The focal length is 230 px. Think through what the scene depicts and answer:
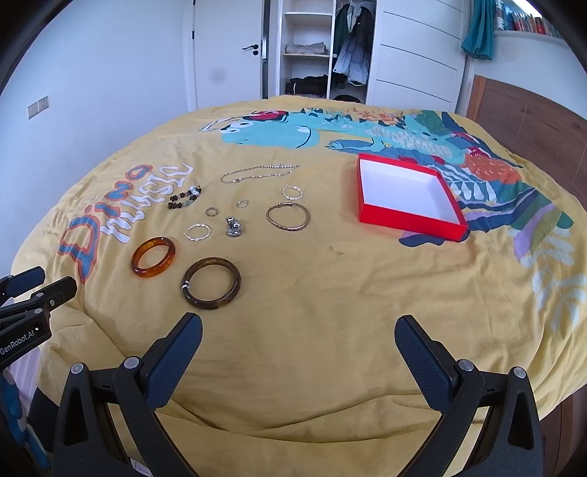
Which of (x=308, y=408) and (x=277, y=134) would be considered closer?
(x=308, y=408)

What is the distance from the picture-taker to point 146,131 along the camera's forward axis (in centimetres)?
150.7

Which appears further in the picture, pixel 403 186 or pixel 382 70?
pixel 382 70

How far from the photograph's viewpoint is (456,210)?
360 millimetres

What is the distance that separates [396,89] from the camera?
4.047ft

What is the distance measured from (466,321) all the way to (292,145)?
0.579 m

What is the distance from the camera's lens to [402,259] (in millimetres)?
308

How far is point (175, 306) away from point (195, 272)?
5.6 cm

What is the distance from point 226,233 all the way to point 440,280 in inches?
12.99

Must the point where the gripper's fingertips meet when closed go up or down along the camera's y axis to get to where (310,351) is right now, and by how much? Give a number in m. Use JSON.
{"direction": "down", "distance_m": 0.068}

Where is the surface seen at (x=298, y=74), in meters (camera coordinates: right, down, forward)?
(0.000, -1.589, 1.597)

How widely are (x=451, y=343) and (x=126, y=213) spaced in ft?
1.905

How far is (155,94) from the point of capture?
4.642 ft

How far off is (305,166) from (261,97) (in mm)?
1824

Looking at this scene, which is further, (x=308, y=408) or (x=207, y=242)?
(x=207, y=242)

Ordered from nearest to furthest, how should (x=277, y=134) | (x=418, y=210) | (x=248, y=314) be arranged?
(x=248, y=314), (x=418, y=210), (x=277, y=134)

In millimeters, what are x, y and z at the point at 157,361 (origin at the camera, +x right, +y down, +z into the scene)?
(-50, 39, 62)

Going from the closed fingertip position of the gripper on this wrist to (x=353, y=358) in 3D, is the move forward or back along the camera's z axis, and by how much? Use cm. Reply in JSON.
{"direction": "forward", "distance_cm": 8.3}

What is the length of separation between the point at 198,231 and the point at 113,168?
0.573 meters

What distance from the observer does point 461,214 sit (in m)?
0.345

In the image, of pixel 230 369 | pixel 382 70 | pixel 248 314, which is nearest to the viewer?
pixel 230 369

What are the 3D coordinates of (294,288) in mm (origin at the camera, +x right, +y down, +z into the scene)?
(-6, 47, 272)

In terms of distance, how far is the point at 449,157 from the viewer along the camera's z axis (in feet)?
2.078

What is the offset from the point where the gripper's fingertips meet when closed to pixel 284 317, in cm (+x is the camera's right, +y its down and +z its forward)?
(-1.7, 3.8, 11.5)

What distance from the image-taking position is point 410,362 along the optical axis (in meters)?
0.081

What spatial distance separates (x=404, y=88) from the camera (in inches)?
47.76

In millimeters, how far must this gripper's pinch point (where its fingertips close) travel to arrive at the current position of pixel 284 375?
113
